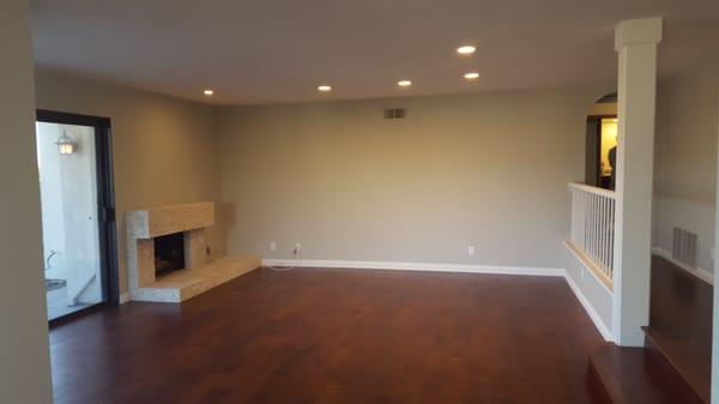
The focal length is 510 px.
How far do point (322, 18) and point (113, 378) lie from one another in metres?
2.79

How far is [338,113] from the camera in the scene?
7035 mm

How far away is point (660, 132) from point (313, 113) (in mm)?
4492

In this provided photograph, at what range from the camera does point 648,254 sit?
3416 millimetres

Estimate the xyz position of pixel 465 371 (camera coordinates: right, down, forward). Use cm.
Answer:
(73, 117, 351)

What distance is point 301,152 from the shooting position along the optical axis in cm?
722

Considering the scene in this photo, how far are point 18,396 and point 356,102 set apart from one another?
5.42 m

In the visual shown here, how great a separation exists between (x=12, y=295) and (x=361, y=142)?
205 inches

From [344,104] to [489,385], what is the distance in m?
4.62

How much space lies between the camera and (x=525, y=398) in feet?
10.1

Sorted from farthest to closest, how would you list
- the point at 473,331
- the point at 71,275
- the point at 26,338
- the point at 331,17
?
the point at 71,275 → the point at 473,331 → the point at 331,17 → the point at 26,338

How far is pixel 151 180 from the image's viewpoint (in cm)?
598

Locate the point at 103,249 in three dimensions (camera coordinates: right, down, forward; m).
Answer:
(-2.71, 0.51, 5.37)

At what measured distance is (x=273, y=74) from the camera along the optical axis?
194 inches

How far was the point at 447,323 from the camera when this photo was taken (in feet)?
15.0

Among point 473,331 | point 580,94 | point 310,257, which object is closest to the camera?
point 473,331

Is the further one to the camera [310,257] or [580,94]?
[310,257]

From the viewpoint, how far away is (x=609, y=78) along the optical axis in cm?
562

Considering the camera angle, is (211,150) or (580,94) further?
(211,150)

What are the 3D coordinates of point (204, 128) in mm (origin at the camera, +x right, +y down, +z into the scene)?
(-2186, -1030, 7141)

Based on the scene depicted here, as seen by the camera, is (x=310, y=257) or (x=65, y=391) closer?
(x=65, y=391)

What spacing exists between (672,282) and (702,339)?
176 centimetres

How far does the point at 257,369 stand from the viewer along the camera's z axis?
3.58m
